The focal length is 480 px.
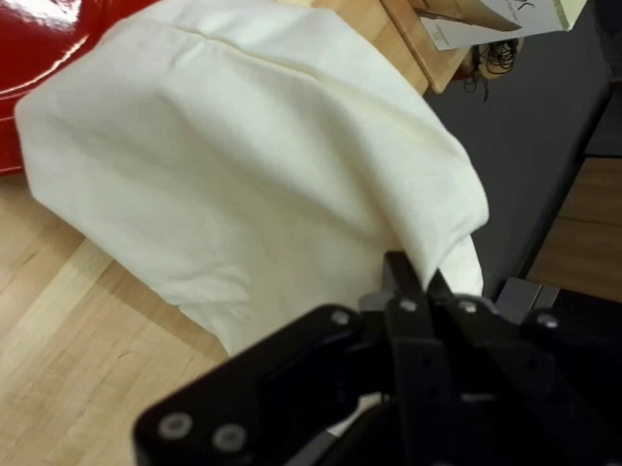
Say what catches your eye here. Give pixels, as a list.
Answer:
- creamy white cloth (262, 162)

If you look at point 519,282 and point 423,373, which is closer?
point 423,373

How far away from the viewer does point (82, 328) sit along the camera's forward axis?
0.38 m

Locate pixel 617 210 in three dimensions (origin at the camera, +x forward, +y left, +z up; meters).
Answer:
(2.354, -1.551, 0.117)

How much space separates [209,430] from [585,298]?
2.44 meters

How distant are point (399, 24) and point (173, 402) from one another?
1.777 ft

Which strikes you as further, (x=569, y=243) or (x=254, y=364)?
(x=569, y=243)

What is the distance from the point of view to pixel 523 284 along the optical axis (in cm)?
239.4

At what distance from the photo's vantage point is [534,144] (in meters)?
2.49

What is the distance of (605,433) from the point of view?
0.07 m

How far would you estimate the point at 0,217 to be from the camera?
0.33m

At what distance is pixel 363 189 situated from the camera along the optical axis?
0.16 metres

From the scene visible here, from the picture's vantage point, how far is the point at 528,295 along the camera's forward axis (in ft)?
7.65

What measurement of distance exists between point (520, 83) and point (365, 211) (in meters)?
2.50

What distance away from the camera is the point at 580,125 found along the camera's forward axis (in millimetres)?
2783

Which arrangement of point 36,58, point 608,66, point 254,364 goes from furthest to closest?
point 608,66, point 36,58, point 254,364

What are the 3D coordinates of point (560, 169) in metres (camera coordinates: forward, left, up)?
(2.702, -1.444, 0.366)

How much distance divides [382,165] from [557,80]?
285.1 centimetres
